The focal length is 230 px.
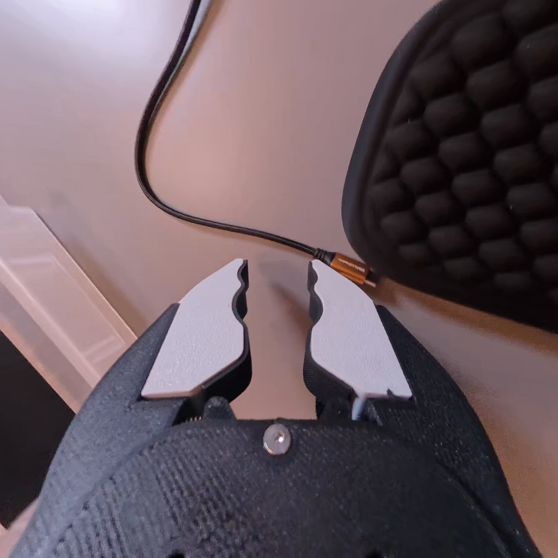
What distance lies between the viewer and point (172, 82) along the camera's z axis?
0.137 m

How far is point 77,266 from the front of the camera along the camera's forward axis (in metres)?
0.190

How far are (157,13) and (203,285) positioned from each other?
15.4 cm

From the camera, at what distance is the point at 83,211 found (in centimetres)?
17.7

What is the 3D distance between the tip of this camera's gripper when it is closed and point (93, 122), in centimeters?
15.5

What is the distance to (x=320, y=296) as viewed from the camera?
9.8 cm

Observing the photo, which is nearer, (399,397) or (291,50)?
(399,397)

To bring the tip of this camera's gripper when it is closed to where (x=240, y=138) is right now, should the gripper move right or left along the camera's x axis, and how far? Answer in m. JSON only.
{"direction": "left", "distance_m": 0.022}

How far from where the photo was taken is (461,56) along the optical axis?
9.1 centimetres

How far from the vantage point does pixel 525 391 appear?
136 mm

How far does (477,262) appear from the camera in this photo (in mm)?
108

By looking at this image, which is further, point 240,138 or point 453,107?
point 240,138

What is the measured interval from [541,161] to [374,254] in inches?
2.81

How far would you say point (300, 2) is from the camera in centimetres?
11.3

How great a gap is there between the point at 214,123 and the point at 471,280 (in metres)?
0.161

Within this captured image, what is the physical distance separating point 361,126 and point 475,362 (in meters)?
0.148

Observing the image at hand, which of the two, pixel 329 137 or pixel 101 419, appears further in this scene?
pixel 329 137

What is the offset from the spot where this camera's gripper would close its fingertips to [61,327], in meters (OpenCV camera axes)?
(-0.134, 0.039, 0.001)

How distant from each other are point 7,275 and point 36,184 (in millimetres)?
86

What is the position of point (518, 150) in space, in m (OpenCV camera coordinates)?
(0.097, -0.052, 0.094)

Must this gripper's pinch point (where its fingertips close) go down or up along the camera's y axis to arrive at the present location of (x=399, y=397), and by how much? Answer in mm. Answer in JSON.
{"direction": "down", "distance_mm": 40}

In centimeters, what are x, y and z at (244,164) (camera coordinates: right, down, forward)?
(-2.0, -6.9, 14.0)

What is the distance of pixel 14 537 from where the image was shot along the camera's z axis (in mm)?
162

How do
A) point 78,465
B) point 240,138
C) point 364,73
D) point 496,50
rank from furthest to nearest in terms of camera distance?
point 240,138 > point 364,73 > point 496,50 > point 78,465

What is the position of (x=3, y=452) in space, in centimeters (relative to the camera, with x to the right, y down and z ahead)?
(-22.6, 14.2, 19.2)

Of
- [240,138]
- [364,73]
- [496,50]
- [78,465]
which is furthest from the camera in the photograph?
[240,138]
